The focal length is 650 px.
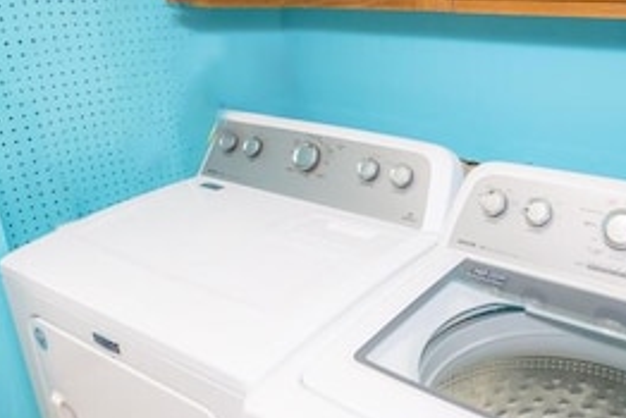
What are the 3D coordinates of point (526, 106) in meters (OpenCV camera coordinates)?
(0.53, -0.25, 1.55)

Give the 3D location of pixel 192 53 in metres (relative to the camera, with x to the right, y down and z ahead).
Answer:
(-0.32, -0.42, 1.86)

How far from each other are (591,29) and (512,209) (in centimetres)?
45

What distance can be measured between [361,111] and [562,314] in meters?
0.92

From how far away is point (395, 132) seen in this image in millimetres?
1825

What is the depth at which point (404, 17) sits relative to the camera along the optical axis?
5.57ft

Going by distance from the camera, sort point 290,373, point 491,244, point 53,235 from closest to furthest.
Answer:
point 290,373 → point 491,244 → point 53,235

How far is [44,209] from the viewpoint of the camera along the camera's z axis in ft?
5.46

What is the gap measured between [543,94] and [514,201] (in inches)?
13.7

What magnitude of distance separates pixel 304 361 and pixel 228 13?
1177 mm

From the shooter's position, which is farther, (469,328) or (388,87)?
(388,87)

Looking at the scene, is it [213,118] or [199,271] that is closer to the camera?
[199,271]

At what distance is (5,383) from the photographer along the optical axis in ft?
5.38

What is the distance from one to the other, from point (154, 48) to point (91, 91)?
0.68 ft

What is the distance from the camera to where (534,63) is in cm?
151

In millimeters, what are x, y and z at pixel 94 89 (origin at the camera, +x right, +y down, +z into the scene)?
(-528, -290, 1688)

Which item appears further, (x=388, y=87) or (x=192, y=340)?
(x=388, y=87)

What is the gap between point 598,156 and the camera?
1.46m

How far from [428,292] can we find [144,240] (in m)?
0.69

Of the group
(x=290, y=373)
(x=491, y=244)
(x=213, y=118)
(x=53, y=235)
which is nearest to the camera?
(x=290, y=373)

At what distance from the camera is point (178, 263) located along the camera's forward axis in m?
1.41

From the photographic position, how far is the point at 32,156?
1618 mm

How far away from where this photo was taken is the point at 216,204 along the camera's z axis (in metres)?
1.71
